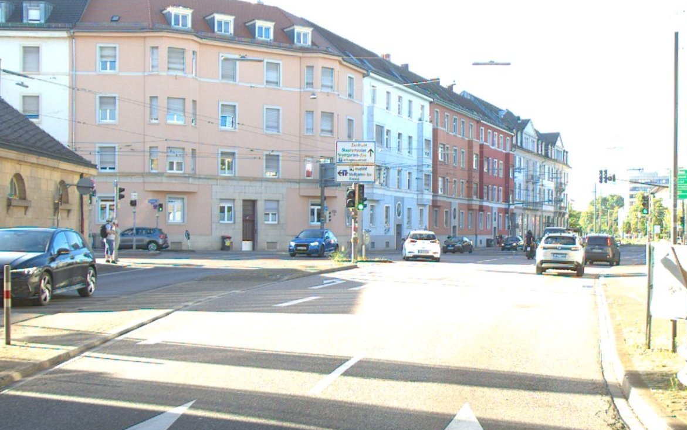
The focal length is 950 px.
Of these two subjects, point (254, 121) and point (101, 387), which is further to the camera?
point (254, 121)

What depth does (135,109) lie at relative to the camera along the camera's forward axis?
68597 millimetres

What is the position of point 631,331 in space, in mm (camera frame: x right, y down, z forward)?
(4120, 1582, 13284)

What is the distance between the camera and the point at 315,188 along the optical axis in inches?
2943

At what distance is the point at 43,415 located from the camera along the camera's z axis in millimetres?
8084

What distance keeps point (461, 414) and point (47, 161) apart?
28058 millimetres

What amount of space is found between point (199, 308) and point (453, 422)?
1097 cm

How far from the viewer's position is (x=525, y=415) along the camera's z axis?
7.73m

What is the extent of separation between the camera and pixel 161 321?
15607 millimetres

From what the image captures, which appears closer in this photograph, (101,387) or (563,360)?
(101,387)

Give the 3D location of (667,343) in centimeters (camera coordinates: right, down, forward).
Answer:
(407, 154, 1166)

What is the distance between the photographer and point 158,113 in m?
68.3

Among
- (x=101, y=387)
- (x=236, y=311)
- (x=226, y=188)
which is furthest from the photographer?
(x=226, y=188)

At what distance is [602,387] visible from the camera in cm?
906

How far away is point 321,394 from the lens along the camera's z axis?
28.9 ft

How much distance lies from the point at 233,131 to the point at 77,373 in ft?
204

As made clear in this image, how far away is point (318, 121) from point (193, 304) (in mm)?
56800

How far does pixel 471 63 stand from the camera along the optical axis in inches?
1584

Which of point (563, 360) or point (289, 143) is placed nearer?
point (563, 360)

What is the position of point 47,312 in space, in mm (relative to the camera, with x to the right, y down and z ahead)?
(-5183, 1645, 17063)

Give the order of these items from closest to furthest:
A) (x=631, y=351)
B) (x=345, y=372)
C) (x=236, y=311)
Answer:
(x=345, y=372)
(x=631, y=351)
(x=236, y=311)

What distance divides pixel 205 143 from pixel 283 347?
59412 millimetres

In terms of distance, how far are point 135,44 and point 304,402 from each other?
63319 millimetres
